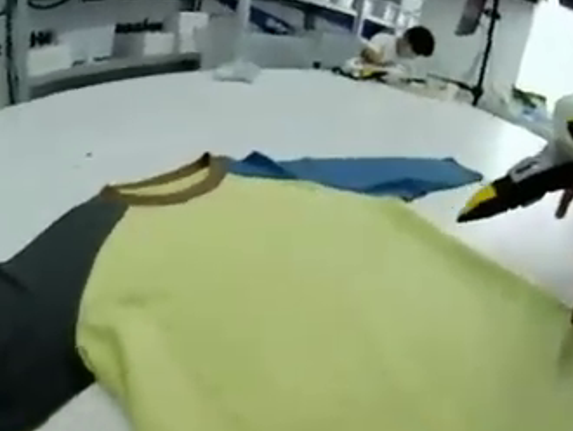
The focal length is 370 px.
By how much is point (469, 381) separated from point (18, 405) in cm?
26.5

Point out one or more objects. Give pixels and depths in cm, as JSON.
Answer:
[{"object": "blue sleeve", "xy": [367, 172], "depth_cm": 47.1}, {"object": "brown collar", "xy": [171, 183], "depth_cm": 36.6}]

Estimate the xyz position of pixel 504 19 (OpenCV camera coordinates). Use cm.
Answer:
(333.4, -326.3, 446.9)

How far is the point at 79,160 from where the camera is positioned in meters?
0.414

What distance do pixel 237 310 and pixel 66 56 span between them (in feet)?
6.927

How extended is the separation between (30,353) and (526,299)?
0.390m

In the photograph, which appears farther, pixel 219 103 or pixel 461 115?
pixel 461 115

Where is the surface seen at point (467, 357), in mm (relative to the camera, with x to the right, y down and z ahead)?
(123, 89, 212)

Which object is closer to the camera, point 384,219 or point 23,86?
point 384,219

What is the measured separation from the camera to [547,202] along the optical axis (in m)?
0.569

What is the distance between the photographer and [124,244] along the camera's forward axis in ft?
0.868

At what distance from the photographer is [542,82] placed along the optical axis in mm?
4351

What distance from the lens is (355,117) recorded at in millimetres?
784

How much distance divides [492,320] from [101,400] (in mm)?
276

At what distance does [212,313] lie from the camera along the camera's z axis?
216mm

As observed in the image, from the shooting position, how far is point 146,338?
0.604ft

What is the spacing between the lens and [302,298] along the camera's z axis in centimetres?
24.2

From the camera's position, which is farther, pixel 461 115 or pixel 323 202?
pixel 461 115
